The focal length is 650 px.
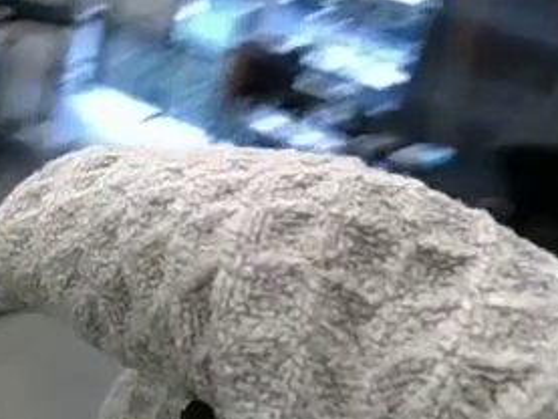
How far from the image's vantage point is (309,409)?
67 mm

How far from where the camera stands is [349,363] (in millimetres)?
69

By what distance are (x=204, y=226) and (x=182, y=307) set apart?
10 millimetres

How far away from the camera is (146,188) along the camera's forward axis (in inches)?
3.44

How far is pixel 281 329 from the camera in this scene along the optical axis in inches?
2.75

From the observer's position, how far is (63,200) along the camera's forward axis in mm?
93

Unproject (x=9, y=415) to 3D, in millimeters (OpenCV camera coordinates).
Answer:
(-914, 698, 2095)

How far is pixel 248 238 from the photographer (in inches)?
2.96

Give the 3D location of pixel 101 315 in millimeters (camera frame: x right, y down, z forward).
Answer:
(-23, 14, 84)

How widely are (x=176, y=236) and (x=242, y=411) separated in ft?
0.077

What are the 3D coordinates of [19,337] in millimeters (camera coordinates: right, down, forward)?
(-1069, 524, 2571)

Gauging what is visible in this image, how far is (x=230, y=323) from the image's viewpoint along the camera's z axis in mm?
71

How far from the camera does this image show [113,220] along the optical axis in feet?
0.281

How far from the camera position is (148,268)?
8.0 cm
